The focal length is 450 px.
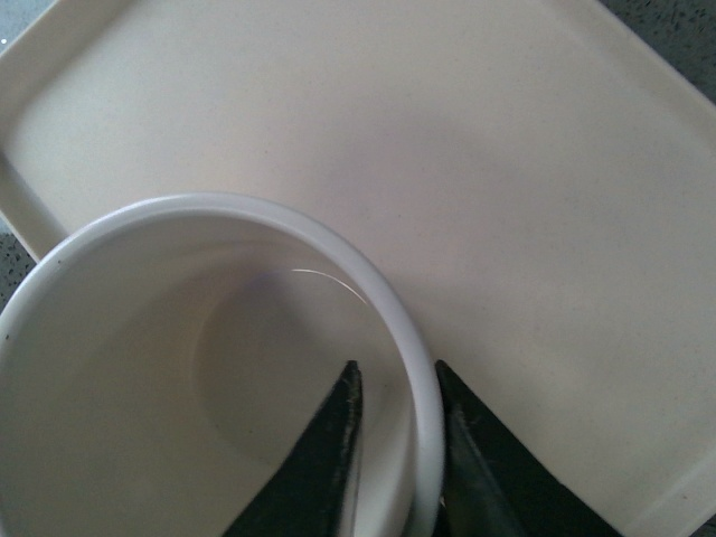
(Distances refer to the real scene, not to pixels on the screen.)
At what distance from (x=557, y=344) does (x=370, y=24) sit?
0.142 m

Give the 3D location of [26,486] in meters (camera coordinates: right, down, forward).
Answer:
(-0.069, 0.044, 0.092)

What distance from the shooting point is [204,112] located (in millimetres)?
178

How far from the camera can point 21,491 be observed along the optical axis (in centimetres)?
9.0

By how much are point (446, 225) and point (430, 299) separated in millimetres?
28

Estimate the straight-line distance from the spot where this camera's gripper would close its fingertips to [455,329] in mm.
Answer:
69

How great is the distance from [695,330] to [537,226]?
66mm

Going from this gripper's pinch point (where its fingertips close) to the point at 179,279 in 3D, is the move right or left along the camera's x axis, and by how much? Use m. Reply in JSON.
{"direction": "left", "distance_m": 0.060}

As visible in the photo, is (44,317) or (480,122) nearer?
(44,317)

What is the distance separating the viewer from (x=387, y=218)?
16.9cm

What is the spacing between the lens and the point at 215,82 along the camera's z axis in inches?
7.04

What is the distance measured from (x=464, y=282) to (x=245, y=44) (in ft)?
0.423

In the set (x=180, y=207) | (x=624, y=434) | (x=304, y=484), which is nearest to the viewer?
(x=304, y=484)

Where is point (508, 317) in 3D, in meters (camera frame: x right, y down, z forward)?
(0.055, 0.016, 0.162)

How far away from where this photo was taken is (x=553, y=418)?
6.23 inches

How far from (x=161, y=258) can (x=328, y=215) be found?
0.074m

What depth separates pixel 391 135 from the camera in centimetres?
17.1

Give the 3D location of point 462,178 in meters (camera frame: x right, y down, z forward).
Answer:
(0.039, -0.036, 0.167)

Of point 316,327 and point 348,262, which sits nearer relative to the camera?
point 348,262

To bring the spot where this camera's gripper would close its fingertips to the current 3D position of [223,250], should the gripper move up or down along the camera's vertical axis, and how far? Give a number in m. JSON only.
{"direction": "up", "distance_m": 0.029}

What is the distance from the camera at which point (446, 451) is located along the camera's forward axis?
3.31 inches

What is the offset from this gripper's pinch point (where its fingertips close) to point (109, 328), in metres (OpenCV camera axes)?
(-0.072, -0.008, 0.014)

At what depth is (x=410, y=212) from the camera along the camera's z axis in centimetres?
16.8

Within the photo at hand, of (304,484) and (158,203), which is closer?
(304,484)

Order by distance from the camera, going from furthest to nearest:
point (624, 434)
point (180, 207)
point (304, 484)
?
point (624, 434) → point (180, 207) → point (304, 484)

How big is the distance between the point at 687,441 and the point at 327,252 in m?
0.153

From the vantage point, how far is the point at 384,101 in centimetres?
17.2
